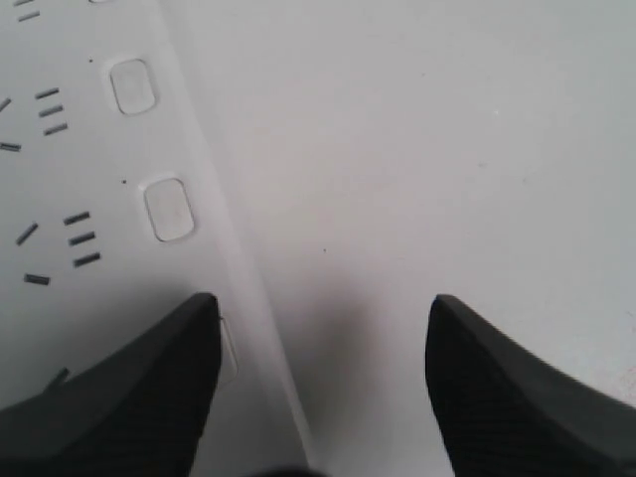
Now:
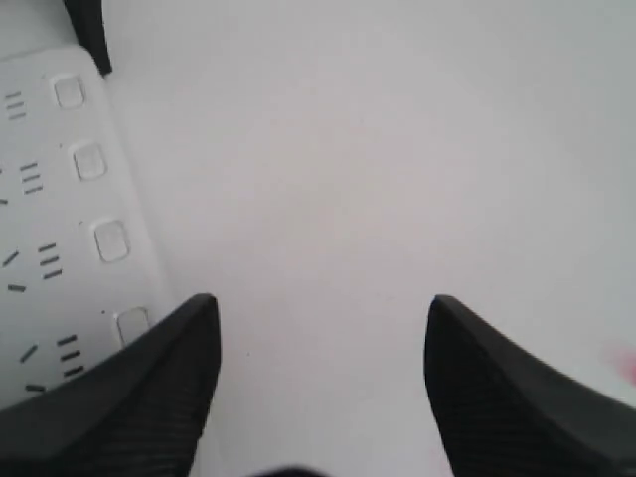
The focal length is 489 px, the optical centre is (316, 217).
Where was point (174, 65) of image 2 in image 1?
out of view
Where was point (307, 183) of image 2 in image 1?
[405, 23]
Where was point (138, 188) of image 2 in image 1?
[174, 29]
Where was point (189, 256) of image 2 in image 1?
[242, 122]
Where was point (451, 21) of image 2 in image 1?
out of view
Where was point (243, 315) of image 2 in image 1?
[315, 203]
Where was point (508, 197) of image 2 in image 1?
out of view
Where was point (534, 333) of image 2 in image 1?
out of view
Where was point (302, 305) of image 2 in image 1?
[395, 192]
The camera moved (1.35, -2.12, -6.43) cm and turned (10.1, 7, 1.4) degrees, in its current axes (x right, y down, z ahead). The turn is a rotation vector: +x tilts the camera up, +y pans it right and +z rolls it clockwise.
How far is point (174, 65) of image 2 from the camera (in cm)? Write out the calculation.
Same point in image 1: out of view, so can't triangulate
Estimated depth: about 28.4 cm
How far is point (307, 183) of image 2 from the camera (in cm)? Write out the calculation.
Same point in image 1: (405, 23)
Lens distortion: small
With the camera's turn undone = (405, 23) rotated by (-10.1, -7, -1.4) degrees = (338, 118)
Shift in y = 118 - 183 = -65 px
Pixels from centre = 118 - 217 = -99 px
Depth = (focal length * move down - pixels from centre * move ahead) / shift = (489 * (-2.12) - (-99) * (-6.43)) / (-65) = (-1036.68 - 636.57) / (-65) = -1673.25 / (-65) = 25.7 cm
